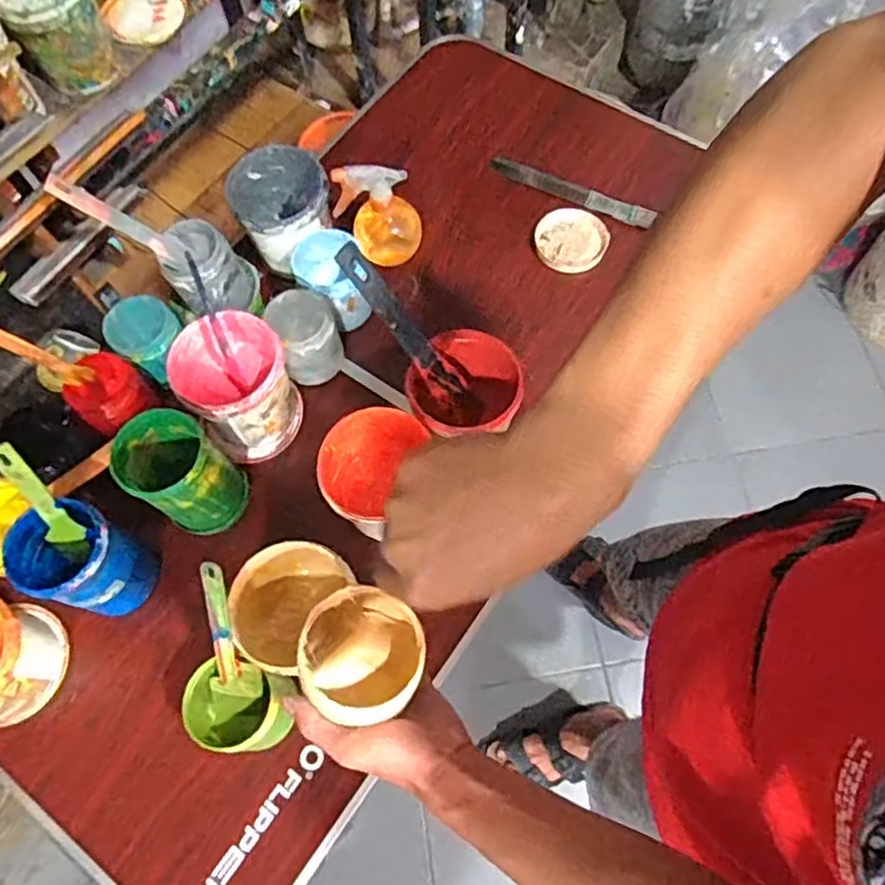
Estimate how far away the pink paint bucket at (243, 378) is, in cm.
84.2
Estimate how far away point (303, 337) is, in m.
0.838
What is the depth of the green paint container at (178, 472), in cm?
78.5
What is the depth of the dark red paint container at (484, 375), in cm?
79.6
